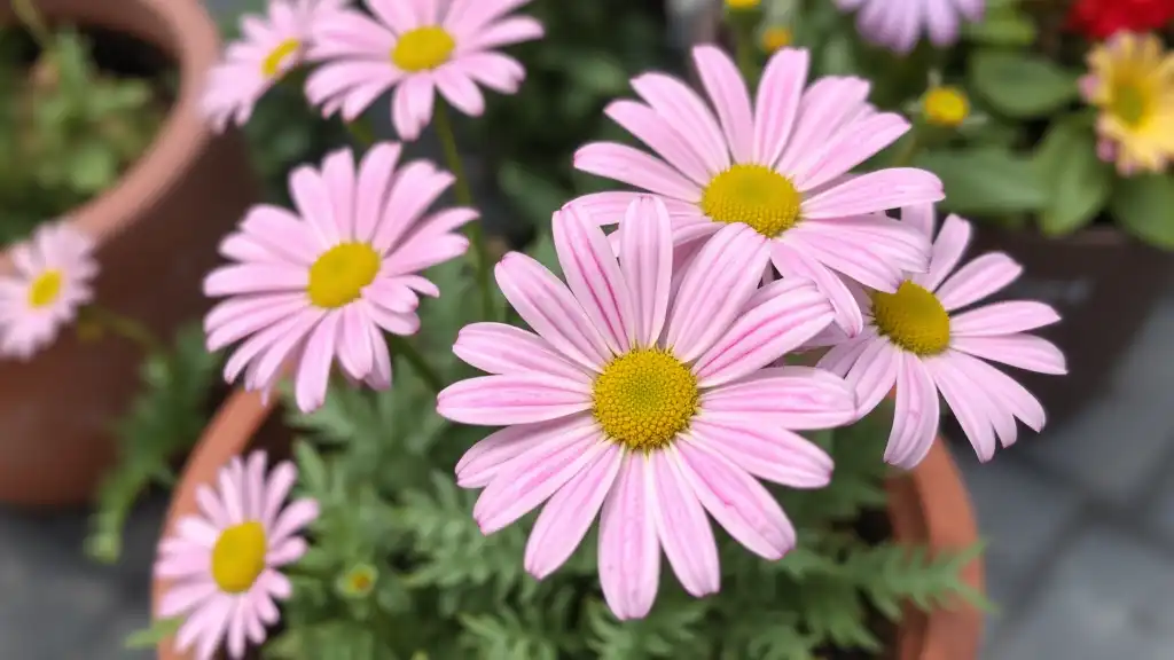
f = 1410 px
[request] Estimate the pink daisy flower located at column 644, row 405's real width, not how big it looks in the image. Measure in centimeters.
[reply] Close to 5.9 centimeters.
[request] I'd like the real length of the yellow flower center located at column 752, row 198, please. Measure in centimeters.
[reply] About 1.5 centimeters, I think.
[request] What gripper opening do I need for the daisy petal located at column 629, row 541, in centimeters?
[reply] 0.8 centimeters or so.
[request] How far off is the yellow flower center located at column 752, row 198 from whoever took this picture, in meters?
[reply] The camera is 0.219 meters from the yellow flower center located at column 752, row 198.
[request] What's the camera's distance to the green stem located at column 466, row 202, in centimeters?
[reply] 28.0 centimeters, roughly.
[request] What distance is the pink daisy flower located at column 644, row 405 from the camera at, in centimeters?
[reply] 21.1 centimeters, roughly.
